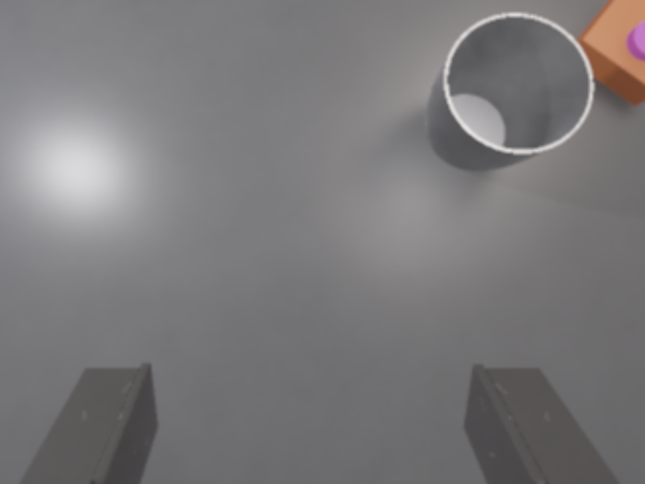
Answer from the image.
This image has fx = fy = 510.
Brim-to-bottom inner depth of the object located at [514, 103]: 0.110 m
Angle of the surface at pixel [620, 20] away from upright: 89°
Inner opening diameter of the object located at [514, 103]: 0.094 m
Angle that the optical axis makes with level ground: 85°
